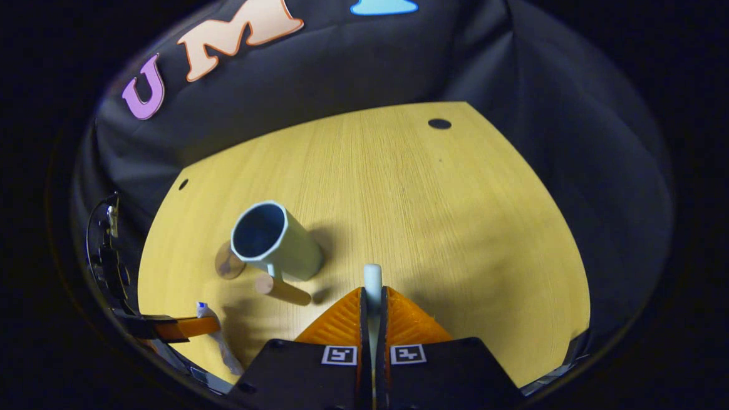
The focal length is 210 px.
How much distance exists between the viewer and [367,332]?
81 millimetres

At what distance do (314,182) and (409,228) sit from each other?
200 millimetres

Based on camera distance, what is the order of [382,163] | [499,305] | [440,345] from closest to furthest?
[440,345], [499,305], [382,163]

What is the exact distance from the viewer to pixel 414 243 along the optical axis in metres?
0.255

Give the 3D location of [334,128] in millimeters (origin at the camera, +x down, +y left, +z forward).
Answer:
(-228, 81, 486)

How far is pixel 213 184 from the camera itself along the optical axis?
432 mm

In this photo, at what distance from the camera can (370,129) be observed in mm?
453

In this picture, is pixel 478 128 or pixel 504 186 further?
pixel 478 128

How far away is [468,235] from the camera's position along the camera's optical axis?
0.805 ft

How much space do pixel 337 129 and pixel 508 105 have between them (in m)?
0.597

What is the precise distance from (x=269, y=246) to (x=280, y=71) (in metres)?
0.497

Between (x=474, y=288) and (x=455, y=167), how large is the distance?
23.5cm

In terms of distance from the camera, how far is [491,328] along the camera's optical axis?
158 millimetres

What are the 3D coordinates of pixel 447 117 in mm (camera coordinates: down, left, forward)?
(-263, -215, 450)

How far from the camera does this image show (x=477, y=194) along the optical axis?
284mm

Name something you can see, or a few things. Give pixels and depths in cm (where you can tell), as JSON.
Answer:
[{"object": "toothpaste", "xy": [220, 343]}, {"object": "pale toothbrush", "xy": [372, 276], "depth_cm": 13.3}, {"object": "desktop", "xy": [449, 228], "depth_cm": 25.9}, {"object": "black cloth wall", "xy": [324, 77], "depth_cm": 42.9}, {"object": "cup", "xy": [274, 239]}]

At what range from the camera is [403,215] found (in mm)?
286

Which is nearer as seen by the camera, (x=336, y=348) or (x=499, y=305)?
(x=336, y=348)
